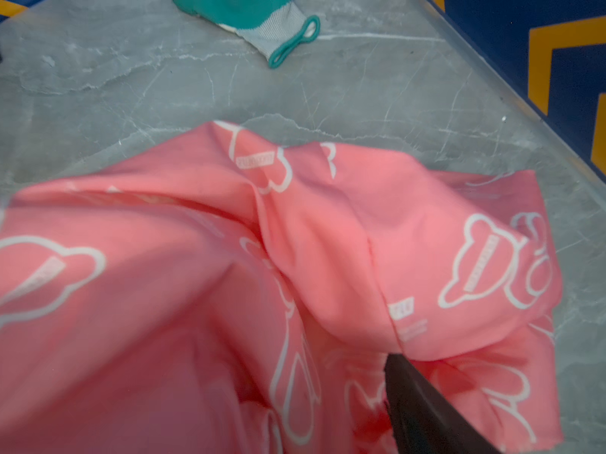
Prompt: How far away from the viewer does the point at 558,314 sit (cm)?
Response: 19.6

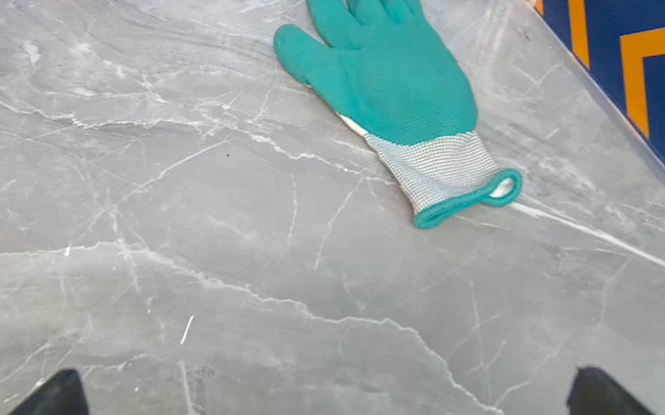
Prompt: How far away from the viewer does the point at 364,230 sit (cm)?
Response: 26.2

